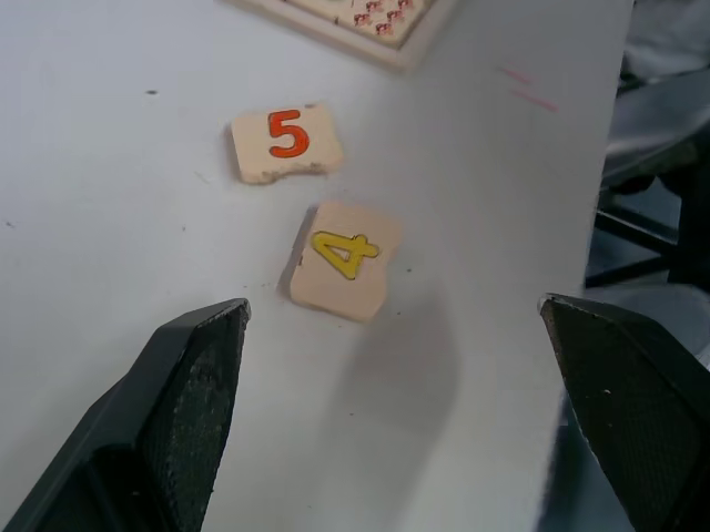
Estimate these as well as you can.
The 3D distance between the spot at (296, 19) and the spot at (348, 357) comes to 5.6 inches.
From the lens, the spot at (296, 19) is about 7.1 inches away.
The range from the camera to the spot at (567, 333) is 3.7 inches.
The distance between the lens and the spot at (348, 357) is 4.8 inches.
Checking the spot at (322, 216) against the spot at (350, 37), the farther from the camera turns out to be the spot at (350, 37).
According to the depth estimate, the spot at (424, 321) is 5.1 inches from the camera.
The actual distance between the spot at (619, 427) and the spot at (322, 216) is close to 3.7 inches.
